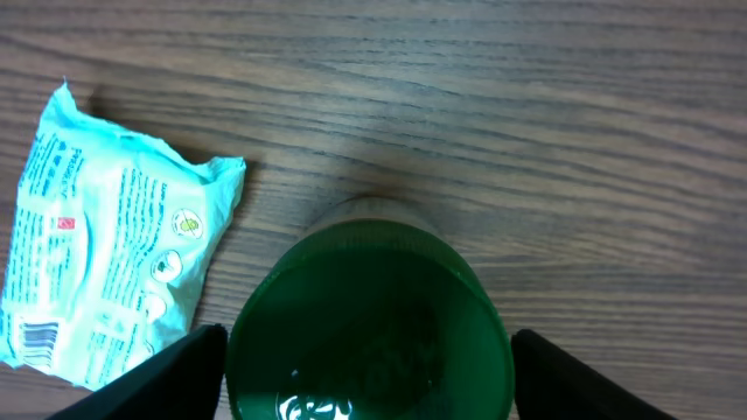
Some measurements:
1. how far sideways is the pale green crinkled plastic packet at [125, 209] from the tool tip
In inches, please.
3.6 inches to the left
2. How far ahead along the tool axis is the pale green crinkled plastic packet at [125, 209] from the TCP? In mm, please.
About 55 millimeters
